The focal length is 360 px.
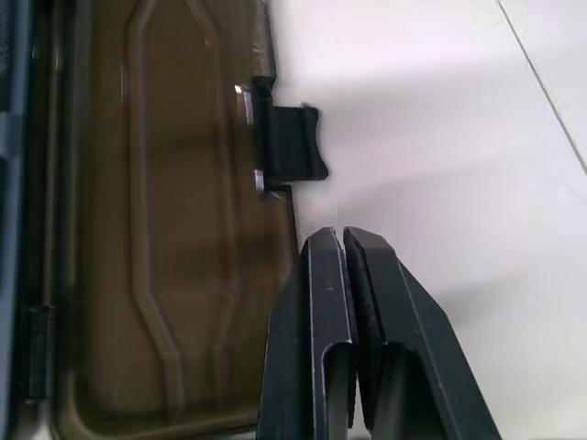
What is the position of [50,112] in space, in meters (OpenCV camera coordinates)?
(-0.083, -0.037, 0.124)

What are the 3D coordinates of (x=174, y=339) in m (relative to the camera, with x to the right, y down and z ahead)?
(-0.035, 0.036, 0.109)

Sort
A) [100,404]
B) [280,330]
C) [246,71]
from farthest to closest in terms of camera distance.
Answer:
[246,71] → [100,404] → [280,330]

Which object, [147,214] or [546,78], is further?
[546,78]

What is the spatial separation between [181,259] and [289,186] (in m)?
0.044

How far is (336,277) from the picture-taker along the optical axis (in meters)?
0.070

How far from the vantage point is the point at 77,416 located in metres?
0.100

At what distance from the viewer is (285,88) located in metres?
0.149

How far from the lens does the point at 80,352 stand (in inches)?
4.10

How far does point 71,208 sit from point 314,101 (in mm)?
98

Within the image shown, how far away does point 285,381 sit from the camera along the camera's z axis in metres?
0.056

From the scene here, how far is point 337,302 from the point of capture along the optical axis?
65mm

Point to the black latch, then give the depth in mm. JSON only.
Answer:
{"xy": [291, 143], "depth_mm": 130}

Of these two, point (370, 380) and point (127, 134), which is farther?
point (127, 134)

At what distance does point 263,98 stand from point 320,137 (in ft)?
0.089

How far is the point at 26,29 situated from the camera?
131 millimetres

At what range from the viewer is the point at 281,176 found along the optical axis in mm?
126
